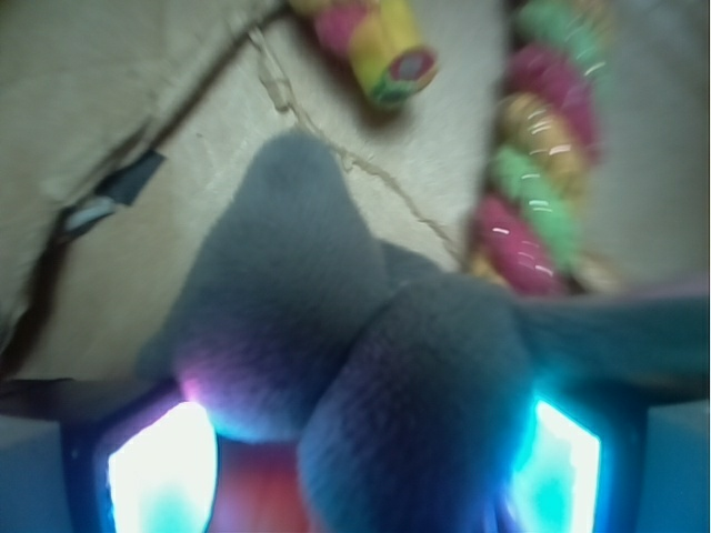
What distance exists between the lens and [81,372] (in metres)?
0.075

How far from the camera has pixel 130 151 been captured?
74mm

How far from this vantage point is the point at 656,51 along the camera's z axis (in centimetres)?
6.9

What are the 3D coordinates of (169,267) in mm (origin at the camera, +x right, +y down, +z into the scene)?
(-35, -1, 75)

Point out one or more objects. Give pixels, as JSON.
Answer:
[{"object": "gray animal", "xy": [334, 334]}]

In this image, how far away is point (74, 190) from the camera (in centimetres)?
7.3

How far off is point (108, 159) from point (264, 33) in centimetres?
4.2

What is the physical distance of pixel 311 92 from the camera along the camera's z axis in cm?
7.5

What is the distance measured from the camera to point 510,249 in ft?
0.207

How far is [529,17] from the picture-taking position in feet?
0.215

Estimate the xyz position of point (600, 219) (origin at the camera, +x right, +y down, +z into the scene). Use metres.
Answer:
(0.052, -0.010, 0.069)

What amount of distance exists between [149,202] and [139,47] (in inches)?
1.35

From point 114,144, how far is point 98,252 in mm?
23

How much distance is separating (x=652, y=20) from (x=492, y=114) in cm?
4.4

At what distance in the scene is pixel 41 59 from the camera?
0.248ft
